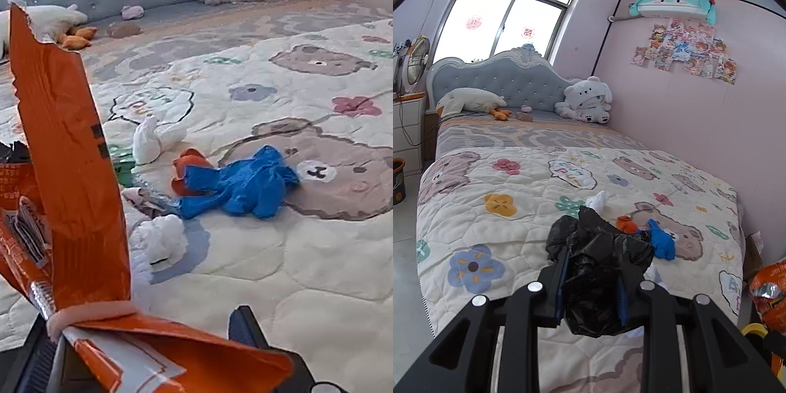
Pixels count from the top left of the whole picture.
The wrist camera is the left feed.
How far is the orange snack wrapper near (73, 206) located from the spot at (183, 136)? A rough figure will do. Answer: 17 in
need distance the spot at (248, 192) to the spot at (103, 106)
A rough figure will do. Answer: 17 in
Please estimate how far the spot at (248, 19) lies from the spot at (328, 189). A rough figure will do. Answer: 54 in
